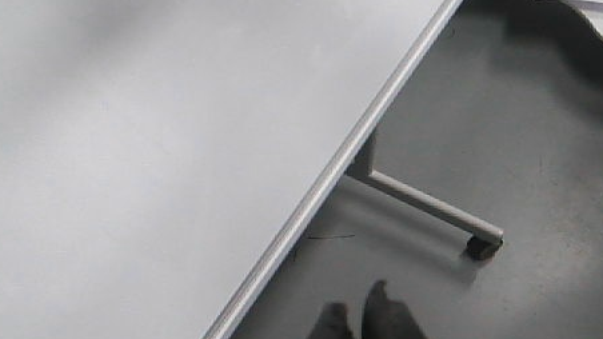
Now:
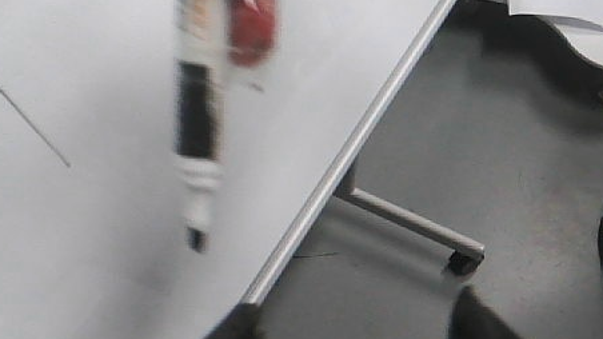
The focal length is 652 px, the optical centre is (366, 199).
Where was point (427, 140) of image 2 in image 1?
[447, 125]
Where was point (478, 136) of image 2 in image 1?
[499, 122]
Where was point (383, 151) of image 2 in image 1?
[402, 135]
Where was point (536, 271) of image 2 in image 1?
[556, 258]
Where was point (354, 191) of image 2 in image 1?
[371, 173]
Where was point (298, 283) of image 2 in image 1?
[314, 265]
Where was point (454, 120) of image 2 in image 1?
[475, 105]
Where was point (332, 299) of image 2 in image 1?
[349, 281]
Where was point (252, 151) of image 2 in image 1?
[271, 115]
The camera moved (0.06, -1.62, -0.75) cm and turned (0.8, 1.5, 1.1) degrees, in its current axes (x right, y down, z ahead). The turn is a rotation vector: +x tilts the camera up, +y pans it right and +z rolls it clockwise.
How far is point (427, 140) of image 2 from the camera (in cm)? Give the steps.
Same point in image 1: (447, 125)
Lens distortion: small
Corrected for the turn = (447, 125) rotated by (-0.8, -1.5, -1.1) degrees = (428, 133)
Parallax in y = 133 − 140 = -7 px, too small to triangulate
Depth ≈ 140.6 cm
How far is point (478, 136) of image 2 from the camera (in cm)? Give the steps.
Same point in image 1: (499, 122)
Lens distortion: small
Corrected for the turn = (499, 122) rotated by (-0.8, -1.5, -1.1) degrees = (480, 129)
Parallax in y = 129 − 136 = -7 px, too small to triangulate
Depth ≈ 142.4 cm
